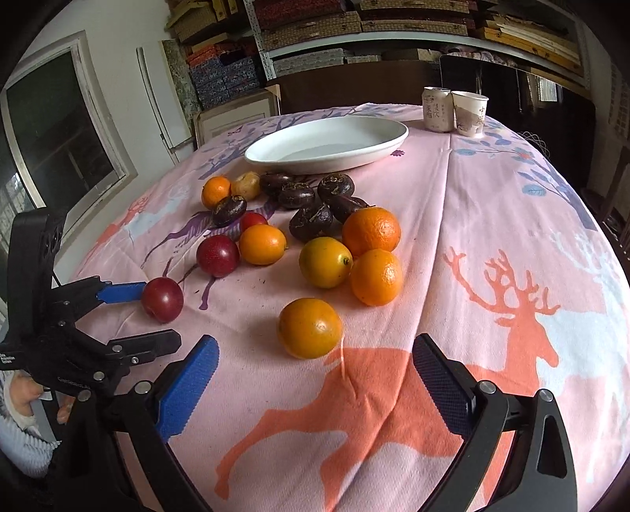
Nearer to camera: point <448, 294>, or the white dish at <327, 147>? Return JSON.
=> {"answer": "point <448, 294>"}
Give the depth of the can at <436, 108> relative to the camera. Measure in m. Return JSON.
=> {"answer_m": 0.337}
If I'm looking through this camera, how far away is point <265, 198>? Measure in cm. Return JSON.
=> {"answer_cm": 29.8}
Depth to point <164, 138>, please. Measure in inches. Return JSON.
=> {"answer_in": 45.4}
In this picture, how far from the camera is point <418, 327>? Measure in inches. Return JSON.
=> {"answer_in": 5.5}
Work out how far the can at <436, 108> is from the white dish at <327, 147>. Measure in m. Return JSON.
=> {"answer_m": 0.229}
